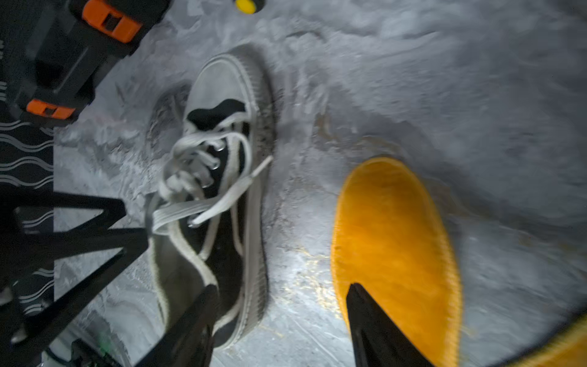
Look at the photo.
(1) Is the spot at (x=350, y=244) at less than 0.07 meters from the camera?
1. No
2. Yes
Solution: 1
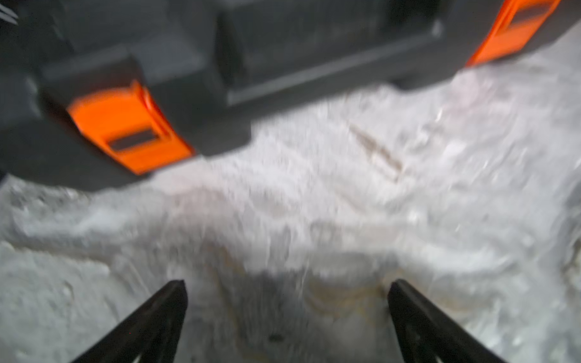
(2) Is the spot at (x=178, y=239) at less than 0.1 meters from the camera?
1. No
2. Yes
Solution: 1
